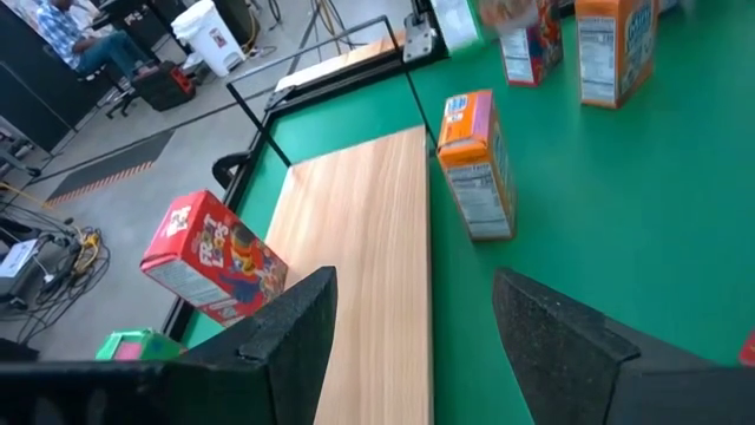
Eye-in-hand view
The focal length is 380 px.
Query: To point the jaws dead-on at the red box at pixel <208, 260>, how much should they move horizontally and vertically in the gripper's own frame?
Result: You'd move 14.6 cm left and 7.9 cm down.
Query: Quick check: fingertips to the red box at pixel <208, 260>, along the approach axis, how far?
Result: Estimated 17.1 cm.
